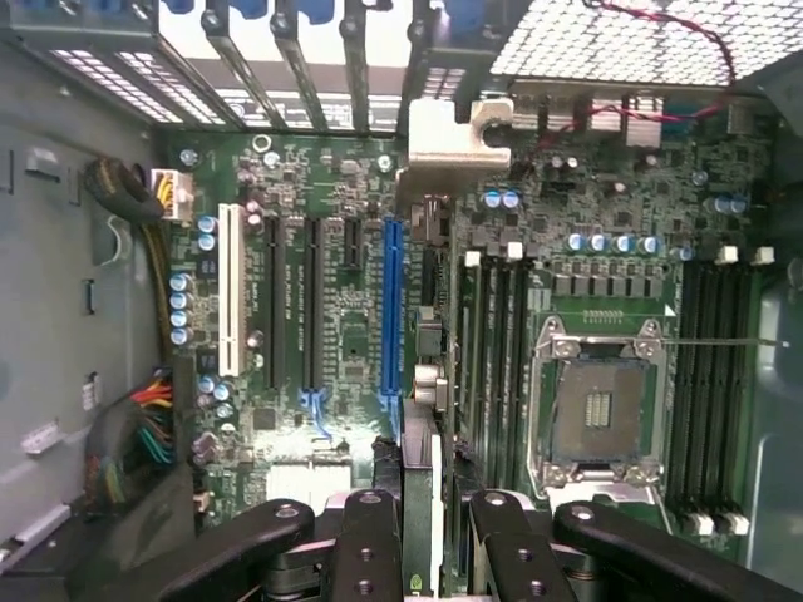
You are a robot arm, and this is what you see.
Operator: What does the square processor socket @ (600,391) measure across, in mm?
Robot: about 49 millimeters
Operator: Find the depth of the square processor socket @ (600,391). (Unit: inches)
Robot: about 10.7 inches
